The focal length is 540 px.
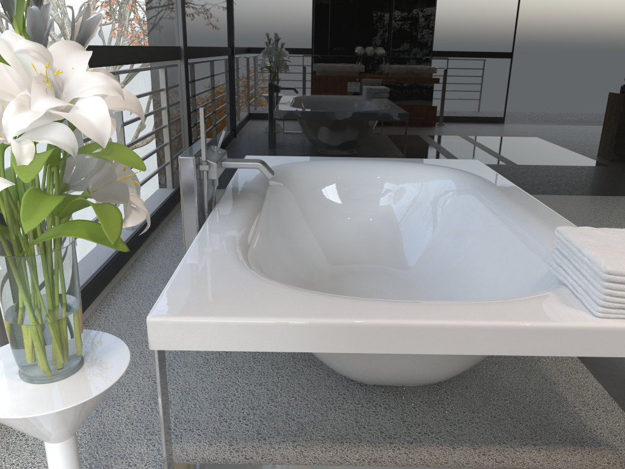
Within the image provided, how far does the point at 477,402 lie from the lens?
1.77 metres

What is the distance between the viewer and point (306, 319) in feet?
4.05

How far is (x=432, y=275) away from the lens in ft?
8.33

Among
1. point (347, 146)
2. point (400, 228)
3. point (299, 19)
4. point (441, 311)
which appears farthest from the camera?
point (347, 146)

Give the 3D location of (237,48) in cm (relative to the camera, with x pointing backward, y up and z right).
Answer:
(-400, 134, -56)

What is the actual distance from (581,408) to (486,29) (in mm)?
3037

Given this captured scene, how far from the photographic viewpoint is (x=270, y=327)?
1231 mm

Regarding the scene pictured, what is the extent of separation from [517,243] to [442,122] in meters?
2.39

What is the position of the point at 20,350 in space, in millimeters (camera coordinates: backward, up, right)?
(-995, -224, -537)

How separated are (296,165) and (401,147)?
1600 mm

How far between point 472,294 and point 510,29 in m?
2.64

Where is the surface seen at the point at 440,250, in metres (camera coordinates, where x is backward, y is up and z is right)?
(-2.63, -0.10, 0.62)

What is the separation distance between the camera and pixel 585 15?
394 cm

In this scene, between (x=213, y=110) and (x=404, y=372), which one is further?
(x=213, y=110)

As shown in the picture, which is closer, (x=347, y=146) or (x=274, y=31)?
(x=274, y=31)

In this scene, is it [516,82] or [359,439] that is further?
[516,82]

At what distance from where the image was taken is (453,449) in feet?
5.11

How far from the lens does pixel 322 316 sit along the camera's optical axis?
125 cm

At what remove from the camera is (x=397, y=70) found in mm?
4056

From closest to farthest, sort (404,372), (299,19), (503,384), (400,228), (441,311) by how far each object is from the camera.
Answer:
(441,311) < (404,372) < (503,384) < (400,228) < (299,19)

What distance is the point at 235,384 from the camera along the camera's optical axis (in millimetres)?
1841

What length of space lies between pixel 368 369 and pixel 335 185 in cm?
147

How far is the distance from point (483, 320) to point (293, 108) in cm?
316
